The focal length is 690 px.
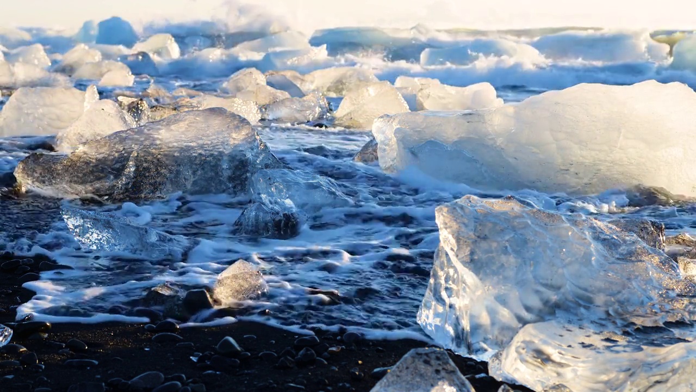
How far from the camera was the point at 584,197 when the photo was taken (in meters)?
4.42

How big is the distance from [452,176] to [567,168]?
0.75 meters

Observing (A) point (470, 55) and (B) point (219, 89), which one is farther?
(A) point (470, 55)

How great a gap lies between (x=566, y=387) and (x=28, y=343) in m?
1.63

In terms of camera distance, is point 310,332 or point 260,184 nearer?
point 310,332

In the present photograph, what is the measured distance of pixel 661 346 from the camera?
2004 mm

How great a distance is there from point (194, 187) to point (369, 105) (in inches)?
139

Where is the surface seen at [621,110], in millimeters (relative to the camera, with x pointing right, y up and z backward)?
(1768, 551, -4488)

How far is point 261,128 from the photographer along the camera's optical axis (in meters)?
7.23

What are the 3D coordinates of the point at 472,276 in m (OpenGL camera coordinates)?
(0.40, -0.26, -2.22)

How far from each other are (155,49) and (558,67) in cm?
1321

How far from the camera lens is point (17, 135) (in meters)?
6.31

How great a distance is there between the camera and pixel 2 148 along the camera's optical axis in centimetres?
560

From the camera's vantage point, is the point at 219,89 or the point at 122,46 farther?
the point at 122,46

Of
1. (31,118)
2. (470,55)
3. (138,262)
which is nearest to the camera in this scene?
(138,262)

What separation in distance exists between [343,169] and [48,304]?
9.76 ft

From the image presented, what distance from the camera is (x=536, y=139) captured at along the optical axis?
454 cm

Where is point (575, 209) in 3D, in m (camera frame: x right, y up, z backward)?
(1.37, -0.08, -4.18)

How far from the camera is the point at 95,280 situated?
9.10ft

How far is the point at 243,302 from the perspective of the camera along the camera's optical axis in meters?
2.56

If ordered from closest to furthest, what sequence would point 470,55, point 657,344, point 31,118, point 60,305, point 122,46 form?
point 657,344, point 60,305, point 31,118, point 470,55, point 122,46

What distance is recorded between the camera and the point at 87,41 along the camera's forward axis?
2617cm

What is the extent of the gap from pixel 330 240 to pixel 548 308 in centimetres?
146
